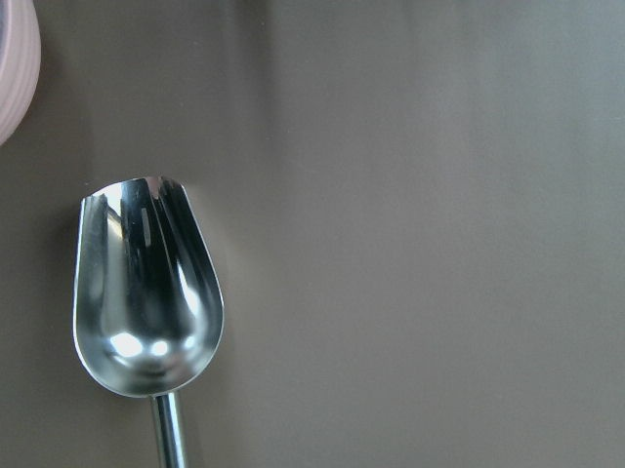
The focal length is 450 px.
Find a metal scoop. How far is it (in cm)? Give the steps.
Pixel: (146, 292)
Opposite edges: (73, 322), (223, 322)
Size in pixels = 223 − 73 = 150 px
True size ≈ 9.6 cm
Distance from the camera = focal length × true size ÷ size in pixels = 450 × 9.6 ÷ 150 = 28.8 cm
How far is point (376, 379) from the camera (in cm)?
34.4
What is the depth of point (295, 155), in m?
0.333
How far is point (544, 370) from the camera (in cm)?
35.3
